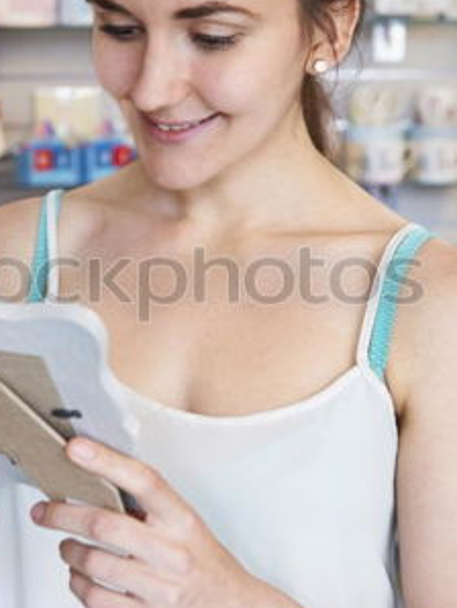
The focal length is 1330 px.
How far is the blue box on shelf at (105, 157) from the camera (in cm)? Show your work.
Edges: (82, 170), (132, 142)
Physical size ≈ 15.1 cm
Size in the image = √((132 - 82)² + (170 - 142)²) = 57 px
Depth = focal length · physical size / size in the image = 1330 · 15.1 / 57 = 352.3 cm
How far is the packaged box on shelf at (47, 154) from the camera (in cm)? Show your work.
Edges: (18, 157), (82, 157)
Physical size ≈ 17.0 cm
Size in the image = 82 - 18 = 64 px
Depth = focal length · physical size / size in the image = 1330 · 17.0 / 64 = 353.3 cm
